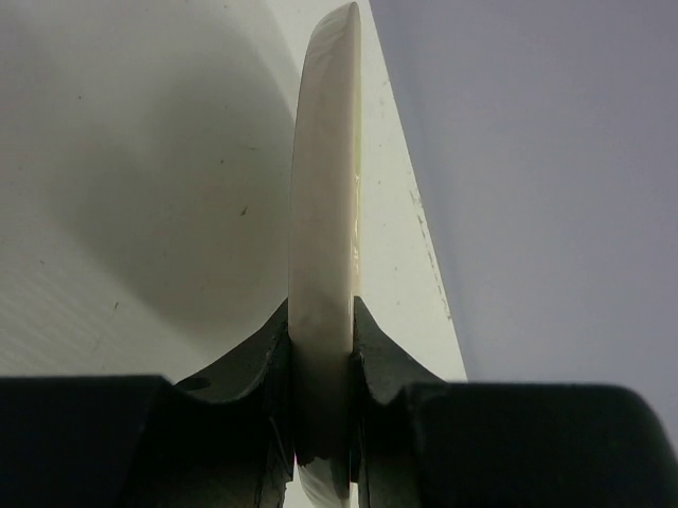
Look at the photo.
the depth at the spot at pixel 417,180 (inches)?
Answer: About 19.7in.
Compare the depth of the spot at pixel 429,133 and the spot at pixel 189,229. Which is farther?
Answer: The spot at pixel 429,133.
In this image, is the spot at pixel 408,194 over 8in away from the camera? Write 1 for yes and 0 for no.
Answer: 1
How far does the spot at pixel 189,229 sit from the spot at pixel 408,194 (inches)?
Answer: About 12.0in.
